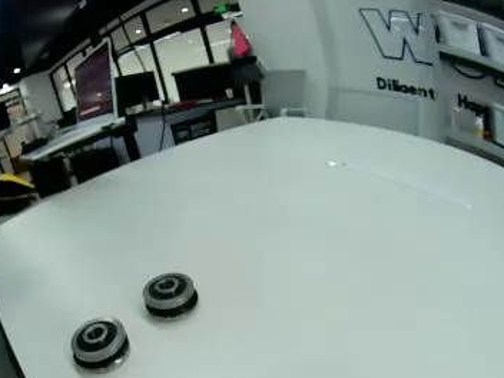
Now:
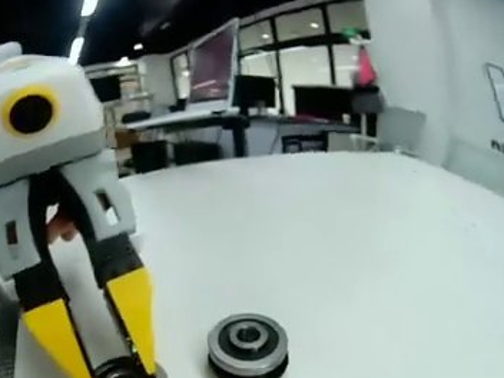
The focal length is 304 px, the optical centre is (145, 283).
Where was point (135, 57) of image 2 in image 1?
[15, 82]
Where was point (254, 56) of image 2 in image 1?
[130, 53]
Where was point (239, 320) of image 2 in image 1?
[159, 279]
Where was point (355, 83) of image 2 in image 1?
[232, 57]
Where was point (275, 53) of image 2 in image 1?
[150, 45]
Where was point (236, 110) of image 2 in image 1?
[124, 120]
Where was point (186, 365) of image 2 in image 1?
[131, 314]
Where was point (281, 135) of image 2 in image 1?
[169, 124]
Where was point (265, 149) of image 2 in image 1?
[156, 143]
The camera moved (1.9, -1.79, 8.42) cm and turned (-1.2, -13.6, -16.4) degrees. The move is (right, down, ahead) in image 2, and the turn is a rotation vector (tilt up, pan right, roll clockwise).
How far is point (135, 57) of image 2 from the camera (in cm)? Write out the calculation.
Match in image 1: (15, 82)
Lens distortion: too large to triangulate
Depth by eye ≈ 464.2 cm
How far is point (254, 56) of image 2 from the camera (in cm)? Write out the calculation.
Match in image 1: (130, 53)
Lens distortion: too large to triangulate
Depth by eye ≈ 341.5 cm
